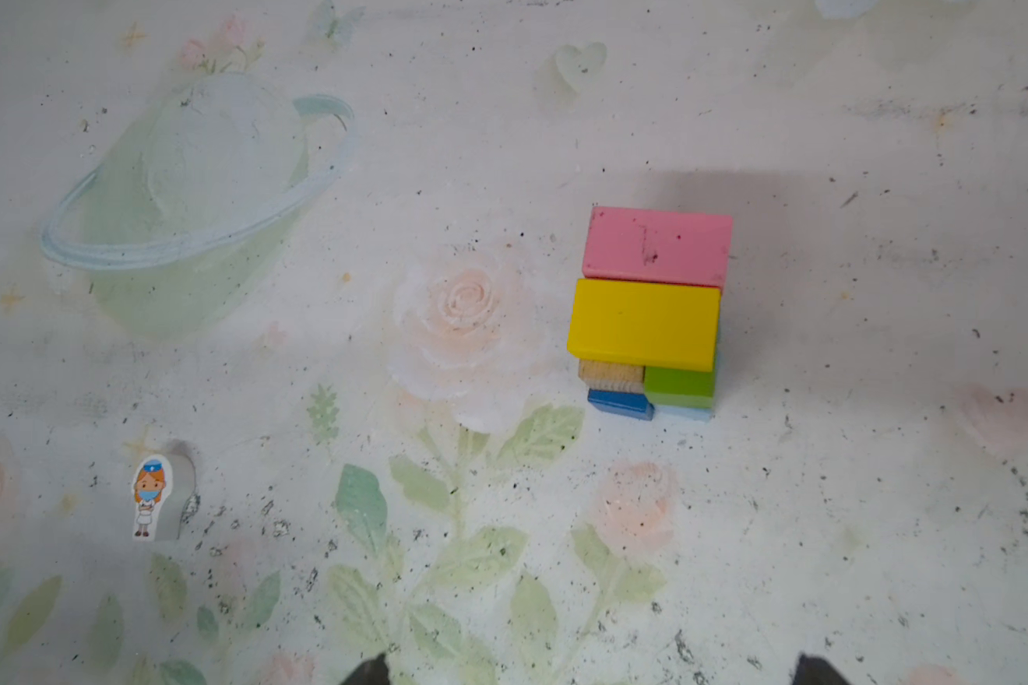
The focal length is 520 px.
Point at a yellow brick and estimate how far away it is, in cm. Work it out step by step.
Position in the image: (639, 321)
Opposite edges: (571, 317), (716, 330)
Size in the image = √((716 - 571)² + (330 - 317)²) = 146 px
Actual size ≈ 5.9 cm
Distance = focal length × actual size / size in the image = 520 × 5.9 / 146 = 21.0 cm
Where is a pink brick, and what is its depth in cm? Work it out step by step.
Position in the image: (665, 247)
Opposite edges: (587, 241), (728, 252)
Size in the image = √((728 - 587)² + (252 - 241)²) = 141 px
Actual size ≈ 5.9 cm
Distance = focal length × actual size / size in the image = 520 × 5.9 / 141 = 21.8 cm
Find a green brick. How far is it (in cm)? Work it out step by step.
Position in the image: (676, 387)
Opposite edges: (644, 385), (714, 390)
Size in the image = √((714 - 644)² + (390 - 385)²) = 70 px
Actual size ≈ 2.9 cm
Distance = focal length × actual size / size in the image = 520 × 2.9 / 70 = 21.5 cm
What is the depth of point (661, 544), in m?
0.268
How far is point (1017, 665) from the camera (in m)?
0.227
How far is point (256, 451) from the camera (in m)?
0.330
